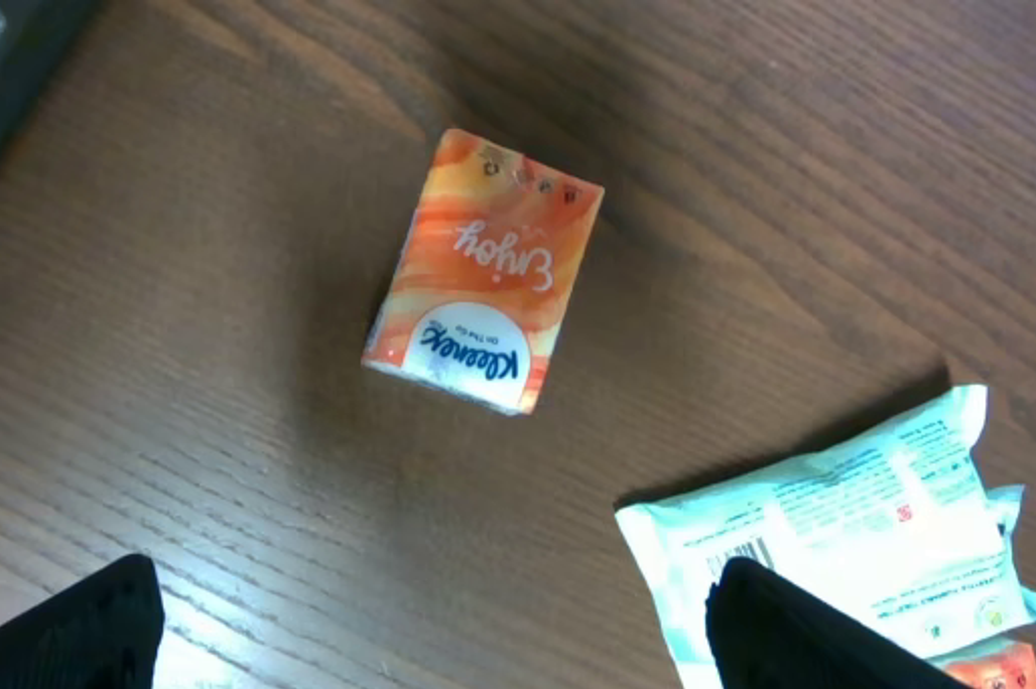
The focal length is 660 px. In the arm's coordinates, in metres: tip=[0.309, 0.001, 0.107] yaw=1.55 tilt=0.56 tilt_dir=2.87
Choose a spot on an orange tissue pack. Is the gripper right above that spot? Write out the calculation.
Orange tissue pack: at (472, 311)
Where the gripper would land: (368, 497)
Offset right in the picture ≈ 0.028 m
Offset up in the picture ≈ 0.058 m
Picture right, in the arm's axes = (cos(yaw), sin(yaw)) = (cos(1.55), sin(1.55)) = (0.021, 1.000)
Picture up, in the arm's axes = (-sin(yaw), cos(yaw)) = (-1.000, 0.021)
Move = offset right × picture right + offset up × picture up = 0.028 × (0.021, 1.000) + 0.058 × (-1.000, 0.021) = (-0.057, 0.029) m
New position = tip + move = (0.309, 0.001) + (-0.057, 0.029) = (0.252, 0.030) m
Length of the move = √((-0.057)² + 0.029²) = 0.064 m
Lined up (within 0.02 m)? 0.064 ≥ 0.02, so no
